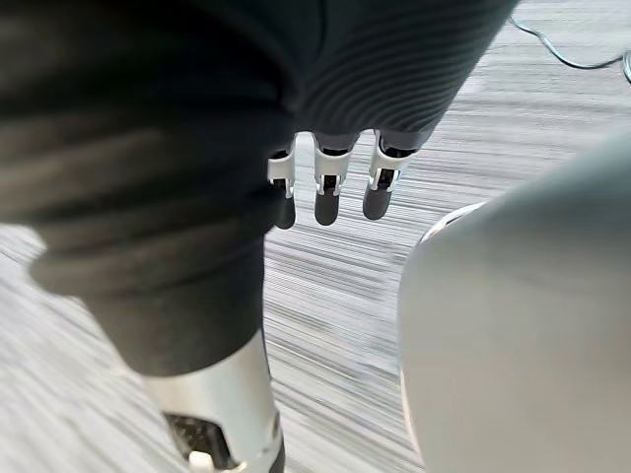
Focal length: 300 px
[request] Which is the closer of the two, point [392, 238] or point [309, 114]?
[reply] Point [309, 114], I think.
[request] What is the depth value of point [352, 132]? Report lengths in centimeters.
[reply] I'd estimate 9.9 centimeters.
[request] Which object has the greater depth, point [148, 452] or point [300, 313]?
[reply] I think point [148, 452].
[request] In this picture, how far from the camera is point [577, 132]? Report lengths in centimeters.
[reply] Estimated at 50.2 centimeters.
